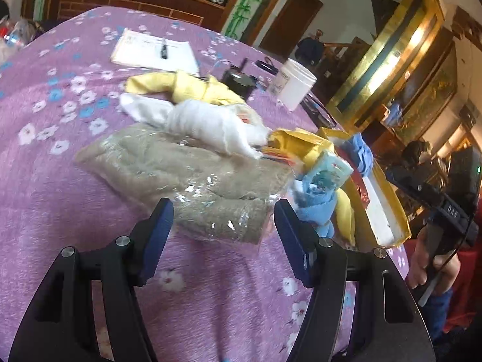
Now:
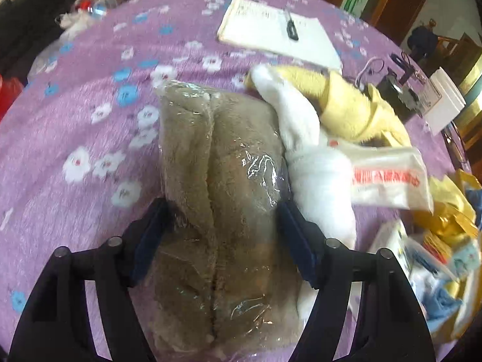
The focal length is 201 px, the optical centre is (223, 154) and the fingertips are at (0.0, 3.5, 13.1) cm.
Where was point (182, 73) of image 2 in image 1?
[89, 81]
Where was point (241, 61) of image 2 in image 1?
[125, 73]
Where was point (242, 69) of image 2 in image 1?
[126, 77]
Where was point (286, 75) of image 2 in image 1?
[150, 77]
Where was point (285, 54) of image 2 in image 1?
[156, 68]
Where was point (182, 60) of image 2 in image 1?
[89, 73]
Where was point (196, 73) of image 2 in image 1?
[98, 81]
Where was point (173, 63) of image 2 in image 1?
[84, 75]
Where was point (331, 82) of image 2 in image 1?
[177, 76]
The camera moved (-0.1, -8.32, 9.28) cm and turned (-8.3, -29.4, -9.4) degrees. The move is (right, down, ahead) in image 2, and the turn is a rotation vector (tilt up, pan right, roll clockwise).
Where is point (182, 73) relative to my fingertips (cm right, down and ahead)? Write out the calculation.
Same point in image 1: (89, 81)
Lens distortion: too large to triangulate
Depth by eye: about 16.9 cm
Right of the camera: about -3.7 cm
Down from the camera: about -7.3 cm
From the fingertips = (right, down, depth) - fingertips = (-3.7, -7.3, 16.9) - (0.0, 3.5, 13.1) = (-3.7, -10.8, 3.8) cm
Between the fingers? no
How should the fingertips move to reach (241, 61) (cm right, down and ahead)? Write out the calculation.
Same point in image 1: (125, 73)
Lens distortion: too large to triangulate
Depth by eye: about 19.0 cm
Right of the camera: about 1.9 cm
Down from the camera: about -9.5 cm
From the fingertips = (right, down, depth) - fingertips = (1.9, -9.5, 19.0) - (0.0, 3.5, 13.1) = (1.9, -13.0, 5.9) cm
Between the fingers? no
